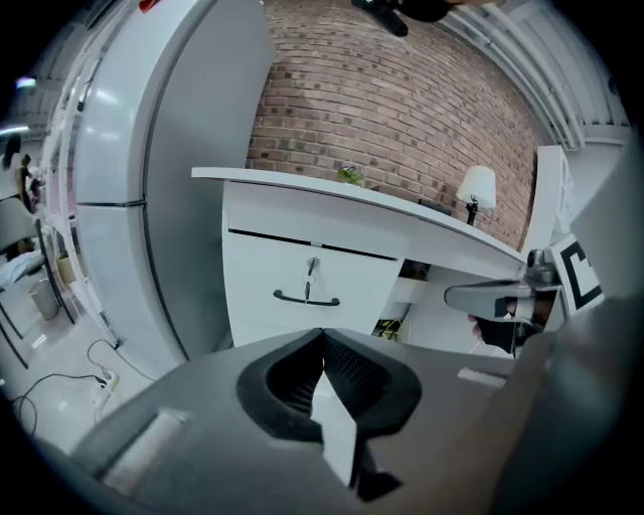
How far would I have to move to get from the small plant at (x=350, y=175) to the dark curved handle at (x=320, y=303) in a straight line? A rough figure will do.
approx. 506 millimetres

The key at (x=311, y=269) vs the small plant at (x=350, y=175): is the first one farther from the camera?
nope

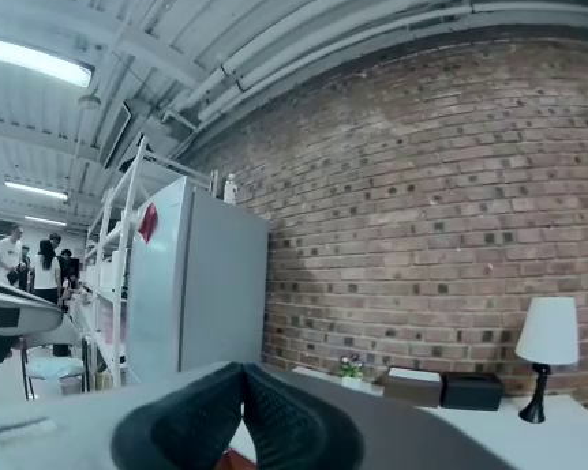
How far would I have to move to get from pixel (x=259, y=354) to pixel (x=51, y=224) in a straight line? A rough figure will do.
approx. 6104 millimetres

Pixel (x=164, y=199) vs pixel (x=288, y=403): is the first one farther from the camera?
yep

